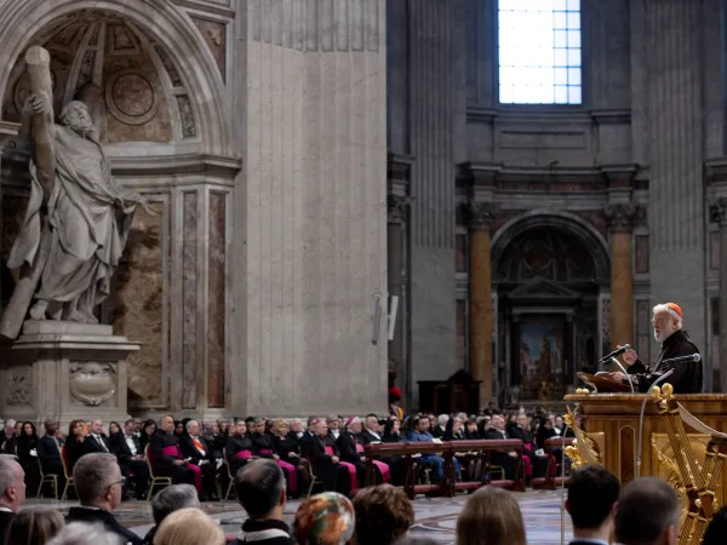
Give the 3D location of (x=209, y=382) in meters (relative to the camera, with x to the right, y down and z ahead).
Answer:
(-1.99, 1.41, 18.97)

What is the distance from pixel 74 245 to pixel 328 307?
3.59 meters

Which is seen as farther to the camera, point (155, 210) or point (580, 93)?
point (580, 93)

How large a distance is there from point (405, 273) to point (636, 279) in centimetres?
473

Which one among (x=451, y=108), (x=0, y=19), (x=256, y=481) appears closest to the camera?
(x=256, y=481)

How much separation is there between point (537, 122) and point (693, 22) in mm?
3634

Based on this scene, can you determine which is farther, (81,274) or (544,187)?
(544,187)

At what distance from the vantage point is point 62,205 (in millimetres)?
17816

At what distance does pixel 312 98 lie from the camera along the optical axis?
19698 millimetres

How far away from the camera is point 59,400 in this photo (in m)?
17.4

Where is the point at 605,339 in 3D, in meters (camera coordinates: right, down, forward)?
(4.79, 1.33, 29.30)

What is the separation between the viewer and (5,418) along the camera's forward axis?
1756cm

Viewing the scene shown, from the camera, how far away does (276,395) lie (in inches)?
754

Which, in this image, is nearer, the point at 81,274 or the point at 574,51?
the point at 81,274

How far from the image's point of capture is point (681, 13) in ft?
95.0

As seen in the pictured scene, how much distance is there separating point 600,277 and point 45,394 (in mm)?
14894

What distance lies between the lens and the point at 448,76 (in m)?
28.7

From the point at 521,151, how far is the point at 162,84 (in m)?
12.1

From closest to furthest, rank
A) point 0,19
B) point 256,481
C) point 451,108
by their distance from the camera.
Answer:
point 256,481
point 0,19
point 451,108

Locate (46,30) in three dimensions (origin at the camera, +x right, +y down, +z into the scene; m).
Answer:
(-3.86, -2.95, 17.97)

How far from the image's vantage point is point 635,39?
29.7 metres

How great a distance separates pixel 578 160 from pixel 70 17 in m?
14.2

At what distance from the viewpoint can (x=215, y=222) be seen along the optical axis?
1916cm
